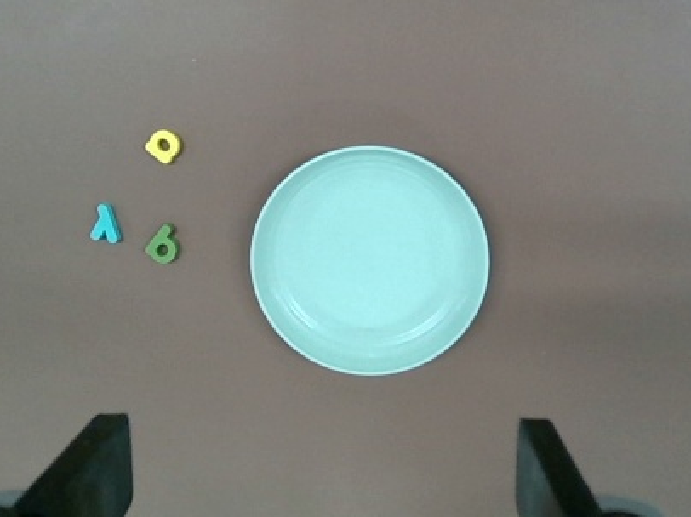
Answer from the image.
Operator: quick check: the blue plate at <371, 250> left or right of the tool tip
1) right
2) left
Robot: 1
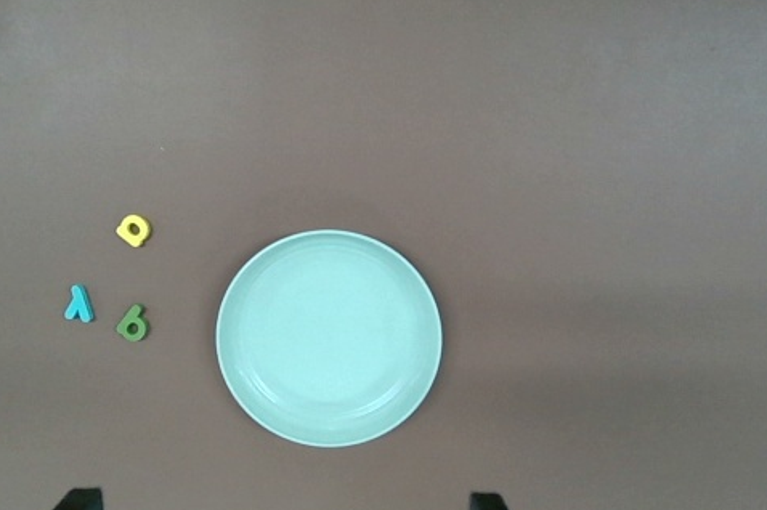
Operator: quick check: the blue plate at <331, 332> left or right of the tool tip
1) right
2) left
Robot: 1
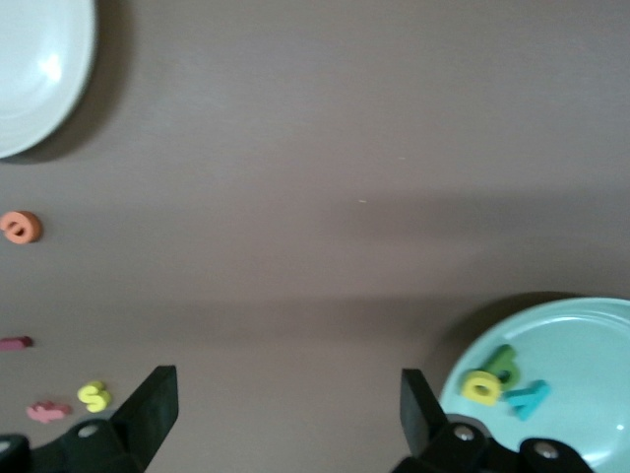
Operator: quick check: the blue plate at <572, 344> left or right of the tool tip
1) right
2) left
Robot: 1
